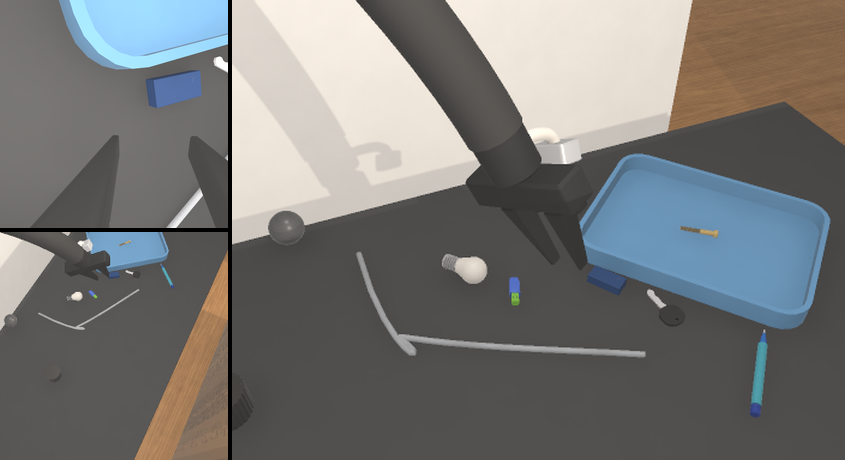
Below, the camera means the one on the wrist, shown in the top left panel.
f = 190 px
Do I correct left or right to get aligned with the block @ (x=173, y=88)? right
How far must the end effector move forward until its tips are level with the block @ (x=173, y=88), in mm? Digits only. 35
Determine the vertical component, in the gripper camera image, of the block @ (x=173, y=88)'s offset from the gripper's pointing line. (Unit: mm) up 22
